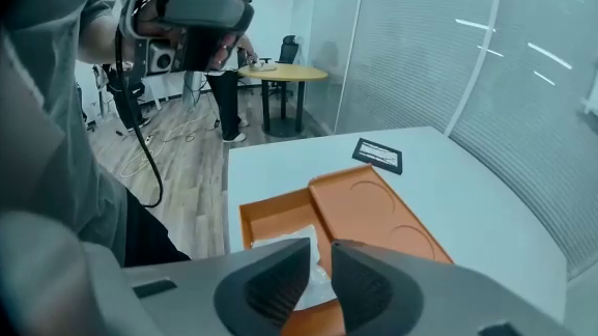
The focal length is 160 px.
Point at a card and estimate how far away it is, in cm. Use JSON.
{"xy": [378, 154], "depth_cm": 47.6}
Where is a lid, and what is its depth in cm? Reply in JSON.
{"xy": [375, 208], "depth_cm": 24.5}
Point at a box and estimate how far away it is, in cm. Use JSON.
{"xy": [268, 208], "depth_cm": 26.7}
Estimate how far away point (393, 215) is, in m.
0.236
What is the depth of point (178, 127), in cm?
185.2
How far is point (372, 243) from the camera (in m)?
0.198
